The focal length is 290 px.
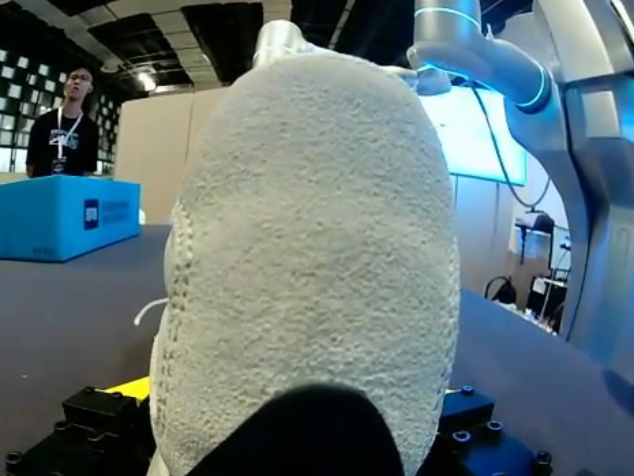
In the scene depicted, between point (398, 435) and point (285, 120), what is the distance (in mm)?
55

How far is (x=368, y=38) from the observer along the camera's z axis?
4.00 m

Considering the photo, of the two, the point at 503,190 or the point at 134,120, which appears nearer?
the point at 134,120

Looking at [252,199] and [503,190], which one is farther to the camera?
[503,190]

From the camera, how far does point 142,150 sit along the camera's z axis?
2199 mm

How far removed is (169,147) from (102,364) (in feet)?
8.37

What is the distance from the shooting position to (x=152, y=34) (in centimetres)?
363.3

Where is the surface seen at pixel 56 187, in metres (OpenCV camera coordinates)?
(-0.387, -0.091, 0.300)

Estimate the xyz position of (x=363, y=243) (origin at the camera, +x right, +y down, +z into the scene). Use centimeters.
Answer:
(0.7, 0.1, 4.2)

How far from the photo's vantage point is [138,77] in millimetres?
4592

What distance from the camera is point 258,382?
0.04 meters

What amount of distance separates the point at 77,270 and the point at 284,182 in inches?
16.22

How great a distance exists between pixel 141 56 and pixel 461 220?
622.9 centimetres

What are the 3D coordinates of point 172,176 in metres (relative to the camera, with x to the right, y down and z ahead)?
(-1.242, -0.566, 2.262)

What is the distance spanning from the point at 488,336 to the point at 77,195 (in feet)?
1.99

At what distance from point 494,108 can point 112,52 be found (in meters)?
6.37

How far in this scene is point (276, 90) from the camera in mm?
43

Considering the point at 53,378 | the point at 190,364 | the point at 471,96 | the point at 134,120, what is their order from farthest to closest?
the point at 134,120 > the point at 471,96 > the point at 53,378 > the point at 190,364

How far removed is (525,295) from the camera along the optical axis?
2295mm

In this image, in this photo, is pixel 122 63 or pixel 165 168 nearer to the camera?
pixel 165 168

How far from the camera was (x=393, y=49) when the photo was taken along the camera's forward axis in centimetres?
403.8

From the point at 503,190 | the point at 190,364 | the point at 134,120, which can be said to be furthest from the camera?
the point at 503,190

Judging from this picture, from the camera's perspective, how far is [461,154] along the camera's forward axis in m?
1.72
